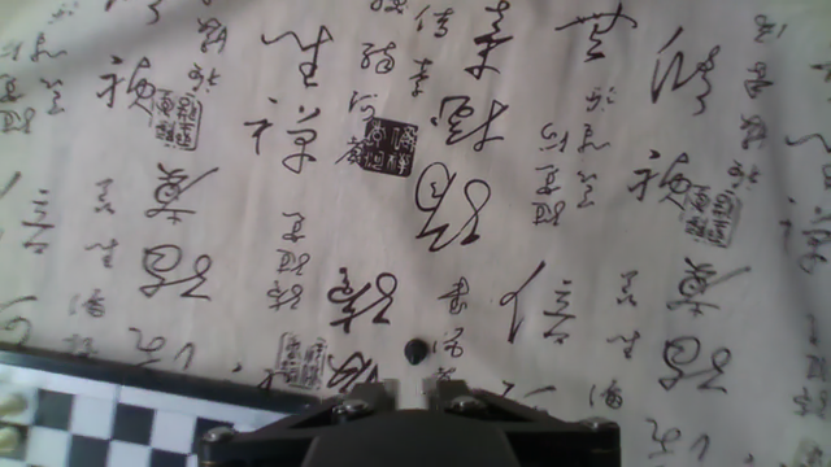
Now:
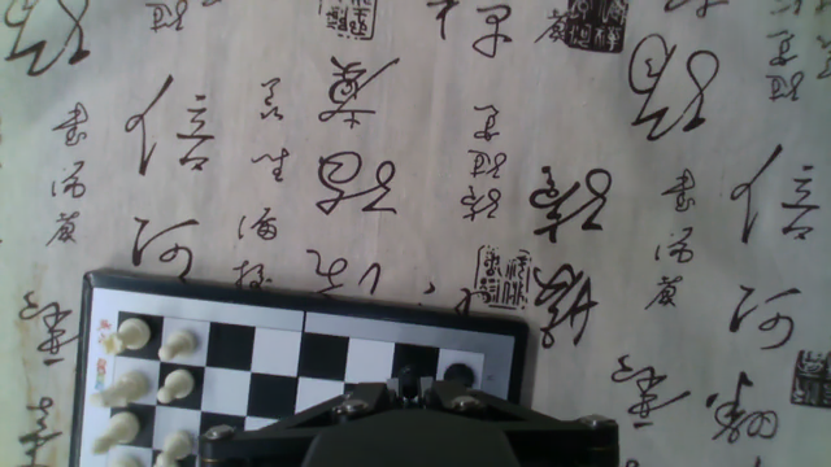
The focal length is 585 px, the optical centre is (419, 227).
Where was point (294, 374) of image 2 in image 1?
[106, 437]
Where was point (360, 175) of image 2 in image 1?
[180, 266]
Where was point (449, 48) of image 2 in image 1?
[262, 162]
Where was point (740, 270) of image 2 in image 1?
[504, 367]
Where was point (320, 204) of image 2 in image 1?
[143, 288]
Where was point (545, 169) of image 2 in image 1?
[342, 270]
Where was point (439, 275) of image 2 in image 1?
[246, 356]
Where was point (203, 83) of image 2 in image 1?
[46, 180]
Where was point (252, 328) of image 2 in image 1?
[72, 396]
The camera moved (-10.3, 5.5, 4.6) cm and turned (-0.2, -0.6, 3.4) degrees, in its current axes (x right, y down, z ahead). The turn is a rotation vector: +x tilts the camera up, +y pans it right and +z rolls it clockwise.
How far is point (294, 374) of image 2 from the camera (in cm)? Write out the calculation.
In image 1: (106, 437)
Lens distortion: small
Corrected for the turn = (106, 437) rotated by (0.2, 0.6, -3.4) degrees = (127, 451)
Disparity in x = 127 - 294 = -167 px
Pixels from centre = 127 - 419 = -292 px
Depth = (focal length * move right - pixels from centre * move ahead) / disparity = (585 * (-10.3) - (-292) * 4.6) / (-167) = (-6025.5 - (-1343.2)) / (-167) = -4682.3 / (-167) = 28.0 cm
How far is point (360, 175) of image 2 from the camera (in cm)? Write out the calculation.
In image 1: (180, 266)
Lens distortion: small
Corrected for the turn = (180, 266) rotated by (0.2, 0.6, -3.4) degrees = (190, 278)
Disparity in x = 190 - 360 = -170 px
Pixels from centre = 190 - 419 = -229 px
Depth = (focal length * move right - pixels from centre * move ahead) / disparity = (585 * (-10.3) - (-229) * 4.6) / (-170) = (-6025.5 - (-1053.4)) / (-170) = -4972.1 / (-170) = 29.2 cm
